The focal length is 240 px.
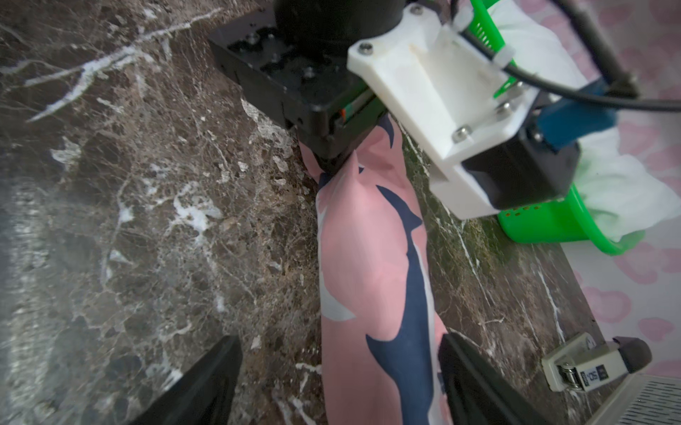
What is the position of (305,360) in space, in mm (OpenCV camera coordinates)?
(-22, 93, 162)

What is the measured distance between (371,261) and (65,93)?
206mm

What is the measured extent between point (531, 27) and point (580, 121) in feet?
1.147

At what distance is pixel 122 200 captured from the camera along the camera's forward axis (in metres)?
0.142

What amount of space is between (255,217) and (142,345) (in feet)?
0.297

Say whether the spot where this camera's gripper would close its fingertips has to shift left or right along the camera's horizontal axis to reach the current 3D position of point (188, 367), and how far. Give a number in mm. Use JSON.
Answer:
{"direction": "left", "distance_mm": 84}

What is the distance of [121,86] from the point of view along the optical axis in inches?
6.35

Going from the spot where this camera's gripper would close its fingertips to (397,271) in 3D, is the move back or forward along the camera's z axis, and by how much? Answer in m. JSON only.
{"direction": "forward", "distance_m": 0.029}

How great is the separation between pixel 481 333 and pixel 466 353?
218 mm

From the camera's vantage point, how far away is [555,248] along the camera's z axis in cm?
41.2

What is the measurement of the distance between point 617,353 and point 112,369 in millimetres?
487

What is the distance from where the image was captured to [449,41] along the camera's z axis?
0.084 meters

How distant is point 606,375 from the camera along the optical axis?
26.9 cm

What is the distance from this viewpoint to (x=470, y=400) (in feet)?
0.253

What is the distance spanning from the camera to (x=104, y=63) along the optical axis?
0.161 m

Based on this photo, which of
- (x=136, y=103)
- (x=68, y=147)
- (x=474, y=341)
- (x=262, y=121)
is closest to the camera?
(x=68, y=147)

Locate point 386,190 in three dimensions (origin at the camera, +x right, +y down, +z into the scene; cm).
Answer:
(3.0, -1.3, 15.0)

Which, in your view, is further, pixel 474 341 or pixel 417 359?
pixel 474 341

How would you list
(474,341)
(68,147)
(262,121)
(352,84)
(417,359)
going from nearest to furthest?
(352,84) < (417,359) < (68,147) < (262,121) < (474,341)

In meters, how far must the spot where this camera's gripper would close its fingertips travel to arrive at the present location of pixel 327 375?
0.065

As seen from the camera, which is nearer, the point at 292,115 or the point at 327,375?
the point at 292,115

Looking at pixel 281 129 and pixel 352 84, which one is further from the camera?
pixel 281 129

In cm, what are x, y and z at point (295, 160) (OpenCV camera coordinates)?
(-3.8, -4.3, 21.0)

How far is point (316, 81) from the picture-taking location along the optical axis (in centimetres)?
8.8

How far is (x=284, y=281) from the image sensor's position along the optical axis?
0.565 feet

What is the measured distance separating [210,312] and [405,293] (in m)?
0.116

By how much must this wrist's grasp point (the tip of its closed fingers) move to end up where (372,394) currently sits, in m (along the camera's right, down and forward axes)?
(0.016, 0.032, 0.021)
